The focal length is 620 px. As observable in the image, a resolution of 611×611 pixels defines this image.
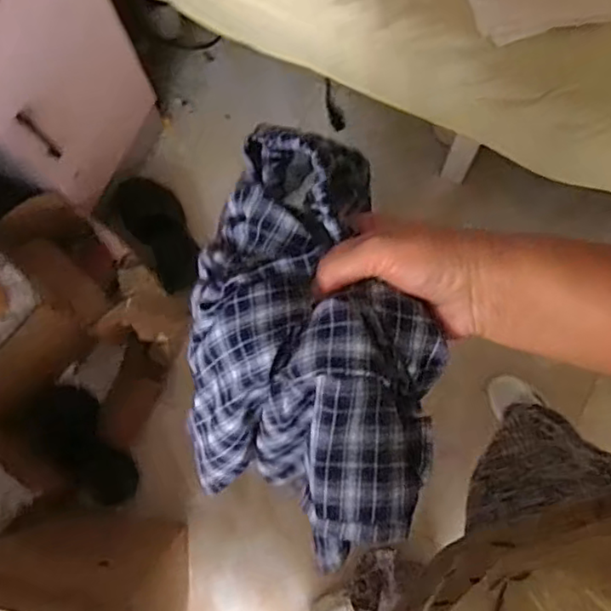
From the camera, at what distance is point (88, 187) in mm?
1166

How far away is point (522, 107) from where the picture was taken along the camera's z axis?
99.2 centimetres

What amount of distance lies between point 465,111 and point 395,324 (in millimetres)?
804

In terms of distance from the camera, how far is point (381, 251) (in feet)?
1.083

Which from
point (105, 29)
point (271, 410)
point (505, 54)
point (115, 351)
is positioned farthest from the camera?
point (115, 351)

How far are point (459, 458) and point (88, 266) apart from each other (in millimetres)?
829

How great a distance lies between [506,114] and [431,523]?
803 mm

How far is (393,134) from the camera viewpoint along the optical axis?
146.2cm

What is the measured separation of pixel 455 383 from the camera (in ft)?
4.137

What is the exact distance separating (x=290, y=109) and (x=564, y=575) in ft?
4.356

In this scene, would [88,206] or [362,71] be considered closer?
[362,71]

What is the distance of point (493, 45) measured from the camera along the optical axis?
916mm

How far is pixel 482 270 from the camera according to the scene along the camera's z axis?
318 millimetres

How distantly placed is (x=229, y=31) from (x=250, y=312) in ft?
3.115

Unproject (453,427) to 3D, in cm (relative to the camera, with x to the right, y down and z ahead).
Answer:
(30.2, 24.9, 126.7)

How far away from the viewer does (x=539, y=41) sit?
896 millimetres

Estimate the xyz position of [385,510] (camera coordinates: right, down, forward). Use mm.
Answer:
(42, 107, 324)

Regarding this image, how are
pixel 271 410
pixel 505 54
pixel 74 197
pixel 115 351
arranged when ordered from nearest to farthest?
pixel 271 410, pixel 505 54, pixel 74 197, pixel 115 351

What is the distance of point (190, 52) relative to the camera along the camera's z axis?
1.447 metres

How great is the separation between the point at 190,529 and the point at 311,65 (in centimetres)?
88.5

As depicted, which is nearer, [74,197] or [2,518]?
[2,518]

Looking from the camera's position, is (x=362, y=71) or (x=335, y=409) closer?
(x=335, y=409)

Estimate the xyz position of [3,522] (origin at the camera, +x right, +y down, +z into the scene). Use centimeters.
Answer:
(-47.0, 33.9, 96.6)
